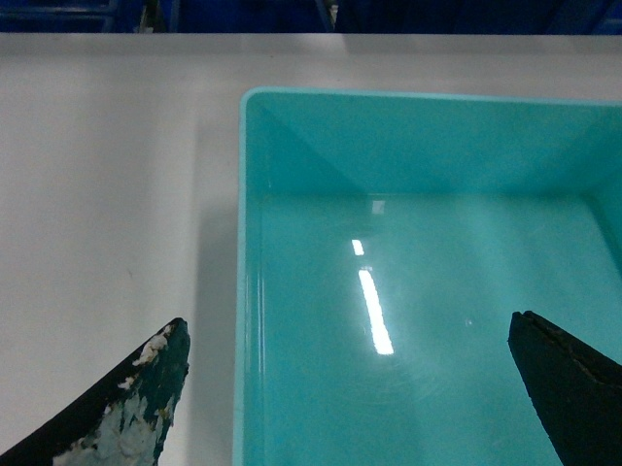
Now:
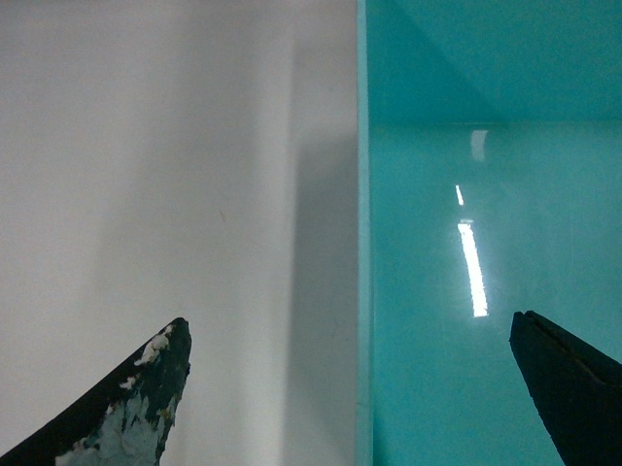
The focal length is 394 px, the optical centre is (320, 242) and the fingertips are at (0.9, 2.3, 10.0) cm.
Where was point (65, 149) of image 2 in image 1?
out of view
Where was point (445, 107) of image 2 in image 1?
[319, 182]
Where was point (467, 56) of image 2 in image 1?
[329, 148]
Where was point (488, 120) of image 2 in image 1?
[353, 192]
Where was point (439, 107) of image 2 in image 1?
[315, 182]
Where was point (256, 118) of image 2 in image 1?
[161, 187]
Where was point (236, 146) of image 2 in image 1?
[143, 210]
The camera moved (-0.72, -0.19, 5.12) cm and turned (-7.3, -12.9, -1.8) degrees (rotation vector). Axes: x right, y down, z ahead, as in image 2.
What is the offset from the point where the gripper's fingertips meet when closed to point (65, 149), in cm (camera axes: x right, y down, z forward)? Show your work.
In image 1: out of view, so can't triangulate
Estimated depth ≈ 27.1 cm
Right of the camera ≈ -17.7 cm
Down from the camera ≈ -6.4 cm
From the fingertips = (right, down, depth) - fingertips = (-17.7, -6.4, 27.1) - (0.9, 2.3, 10.0) = (-18.6, -8.7, 17.1) cm
Would the fingertips close on that exact spot? no
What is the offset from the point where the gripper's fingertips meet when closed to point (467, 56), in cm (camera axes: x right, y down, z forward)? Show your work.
In image 1: (329, 148)
Lens distortion: small
Without the rotation = (329, 148) rotated by (7.3, 12.9, 1.8) degrees = (426, 90)
Disparity in x = 426 - 467 = -41 px
Pixels from centre = 426 - 320 = 106 px
Depth = (focal length × move right - pixels from centre × move ahead) / disparity = (394 × (-0.72) - 106 × 5.12) / (-41) = (-283.68 - 542.72) / (-41) = -826.4 / (-41) = 20.2 cm
Right of the camera = (x - centre x) × depth / focal length = (467 - 320) × 20.2 / 394 = 7.5 cm
Down from the camera = (y - centre y) × depth / focal length = (56 - 242) × 20.2 / 394 = -9.5 cm
From the fingertips = (right, down, depth) - fingertips = (7.5, -9.5, 20.2) - (0.9, 2.3, 10.0) = (6.6, -11.8, 10.2) cm
Would the fingertips close on that exact spot? no
